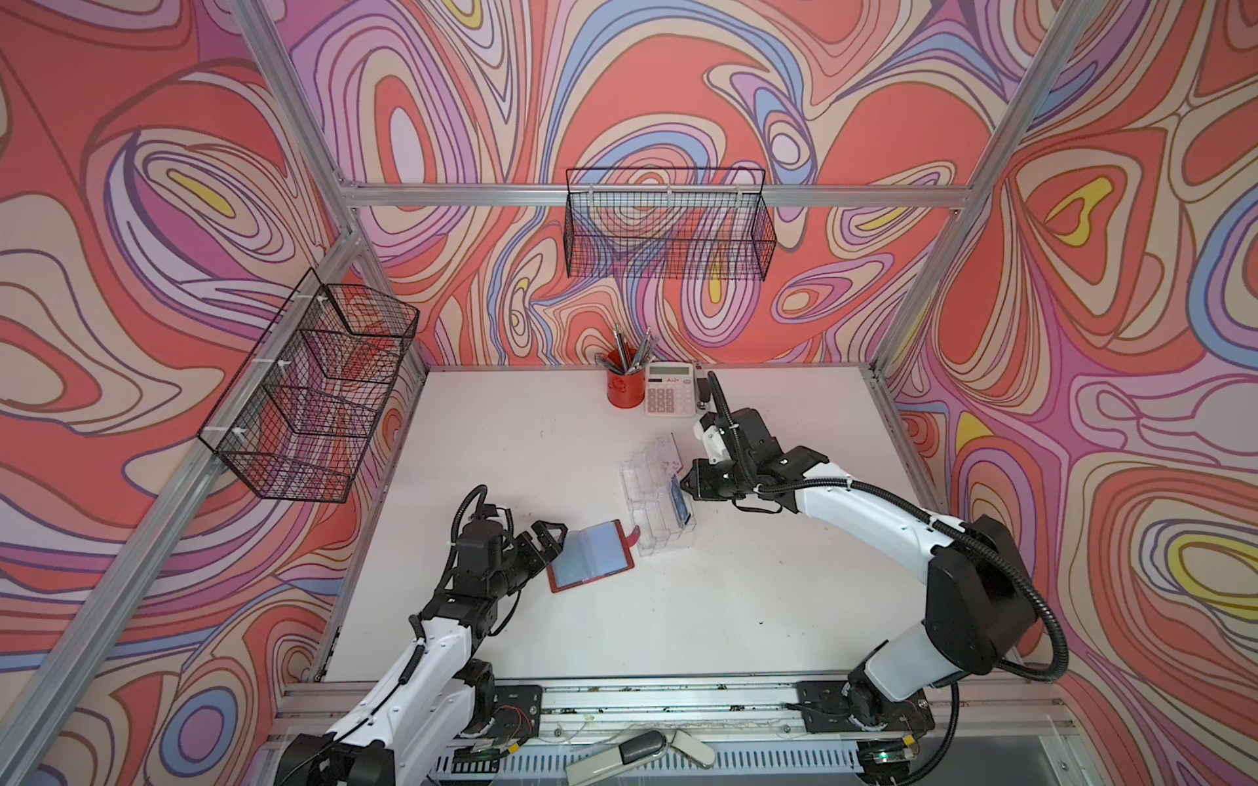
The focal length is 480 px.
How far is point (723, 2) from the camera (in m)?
0.752
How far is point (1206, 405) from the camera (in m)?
0.564
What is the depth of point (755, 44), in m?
0.785
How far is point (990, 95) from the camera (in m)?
0.823
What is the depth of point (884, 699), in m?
0.641
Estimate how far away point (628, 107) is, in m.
0.844
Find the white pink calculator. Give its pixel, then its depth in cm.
(670, 386), 117.7 cm
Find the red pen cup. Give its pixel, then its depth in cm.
(624, 391), 111.5 cm
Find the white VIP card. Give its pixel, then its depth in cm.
(654, 443), 97.7 cm
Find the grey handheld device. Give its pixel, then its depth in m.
(641, 748), 0.669 m
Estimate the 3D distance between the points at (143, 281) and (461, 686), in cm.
61.6
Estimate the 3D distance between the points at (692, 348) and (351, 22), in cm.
89.5
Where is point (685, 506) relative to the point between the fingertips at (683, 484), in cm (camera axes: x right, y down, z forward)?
0.2, 3.7, -1.6
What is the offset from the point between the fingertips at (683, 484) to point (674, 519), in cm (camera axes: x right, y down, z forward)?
-1.3, 6.9, 2.6
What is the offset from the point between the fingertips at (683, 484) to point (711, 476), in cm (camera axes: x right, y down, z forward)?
3.5, -2.8, -10.3
